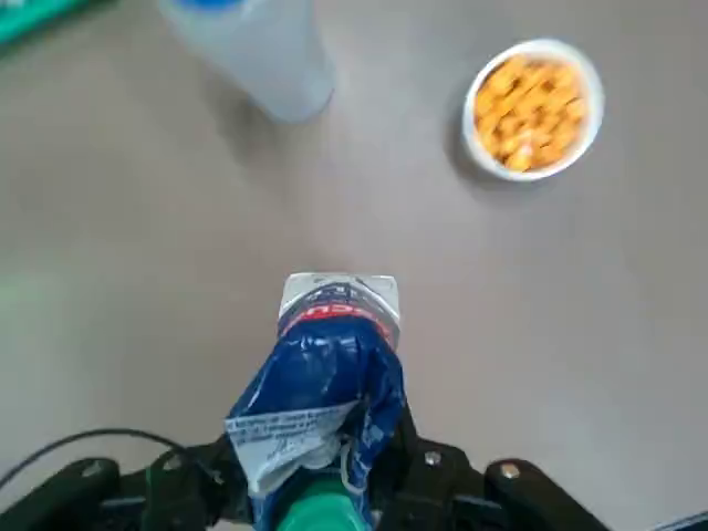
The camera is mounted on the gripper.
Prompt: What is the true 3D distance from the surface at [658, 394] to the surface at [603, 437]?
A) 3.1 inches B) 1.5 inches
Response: A

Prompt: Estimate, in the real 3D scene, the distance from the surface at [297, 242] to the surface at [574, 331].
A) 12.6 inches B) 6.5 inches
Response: A

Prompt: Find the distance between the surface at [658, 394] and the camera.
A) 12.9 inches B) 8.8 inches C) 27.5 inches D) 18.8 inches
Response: D

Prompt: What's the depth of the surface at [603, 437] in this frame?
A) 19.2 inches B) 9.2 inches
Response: A

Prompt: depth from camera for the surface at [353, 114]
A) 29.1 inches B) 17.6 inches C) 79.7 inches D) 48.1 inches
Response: B

